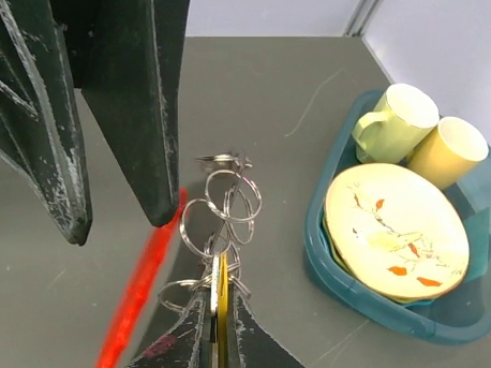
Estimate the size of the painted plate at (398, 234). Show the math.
Actual size ≈ 19.9 cm
Edge pixels: (353, 167), (439, 296)
Size in pixels = √((439 - 353)² + (296 - 167)²) = 155 px
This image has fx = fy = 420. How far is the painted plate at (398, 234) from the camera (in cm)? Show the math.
Depth = focal length · actual size / size in pixels = 420 · 19.9 / 155 = 53.9 cm
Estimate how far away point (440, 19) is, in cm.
71.0
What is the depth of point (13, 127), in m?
0.138
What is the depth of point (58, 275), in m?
0.458
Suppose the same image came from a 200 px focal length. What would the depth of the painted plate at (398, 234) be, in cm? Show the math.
Depth = focal length · actual size / size in pixels = 200 · 19.9 / 155 = 25.7 cm
